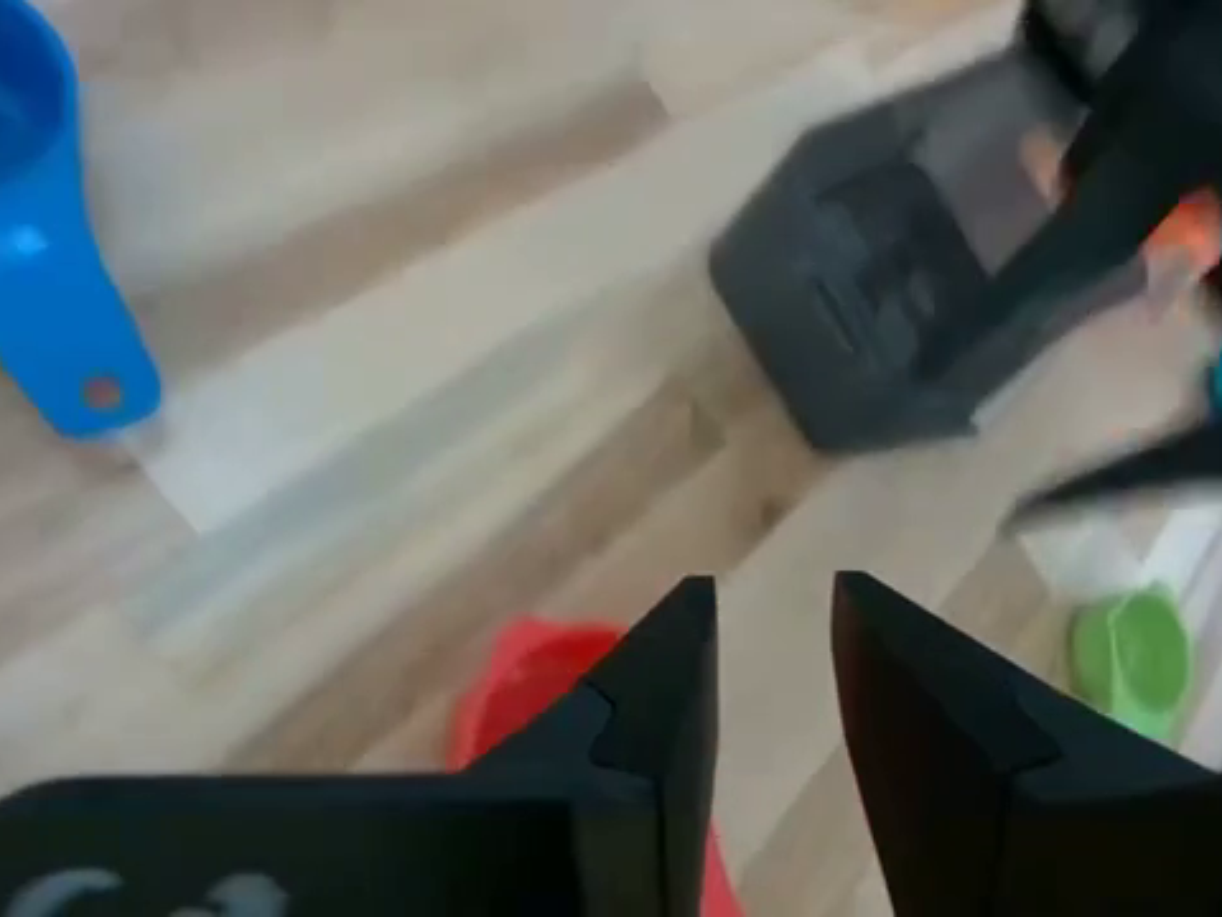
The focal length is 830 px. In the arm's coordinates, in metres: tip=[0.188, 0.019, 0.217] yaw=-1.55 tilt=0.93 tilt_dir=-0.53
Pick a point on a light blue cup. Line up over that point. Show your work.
Light blue cup: pixel (8, 225)
Where the gripper would land: (367, 732)
Offset right in the picture ≈ -0.120 m
Offset up in the picture ≈ 0.115 m
Picture right, in the arm's axes = (cos(yaw), sin(yaw)) = (cos(-1.55), sin(-1.55)) = (0.021, -1.000)
Picture up, in the arm's axes = (-sin(yaw), cos(yaw)) = (1.000, 0.021)
Move = offset right × picture right + offset up × picture up = -0.120 × (0.021, -1.000) + 0.115 × (1.000, 0.021) = (0.112, 0.122) m
Goal = tip + move = (0.188, 0.019) + (0.112, 0.122) = (0.300, 0.141) m
Length of the move = √(0.112² + 0.122²) = 0.166 m
Lined up before moving (within 0.02 m)? 0.166 ≥ 0.02, so no
